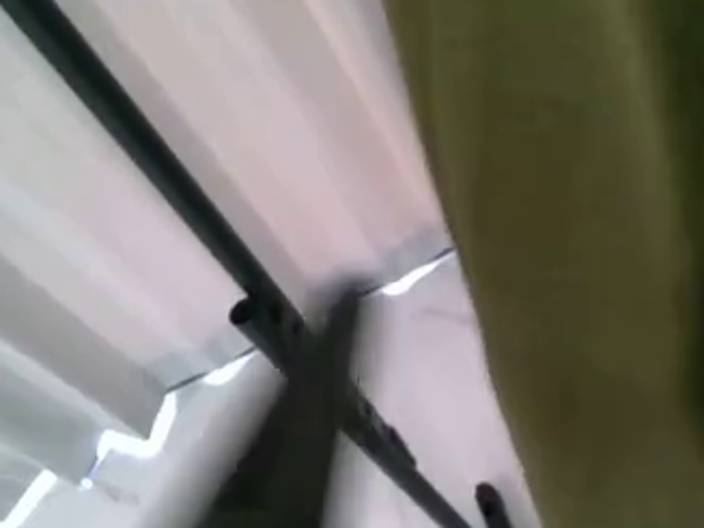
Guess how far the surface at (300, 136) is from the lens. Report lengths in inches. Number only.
49.1
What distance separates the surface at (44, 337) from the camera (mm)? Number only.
1368
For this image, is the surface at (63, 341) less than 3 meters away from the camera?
Yep
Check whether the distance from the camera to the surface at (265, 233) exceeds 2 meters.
Nope
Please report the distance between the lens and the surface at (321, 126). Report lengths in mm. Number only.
1237
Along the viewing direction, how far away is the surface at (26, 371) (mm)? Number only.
1376
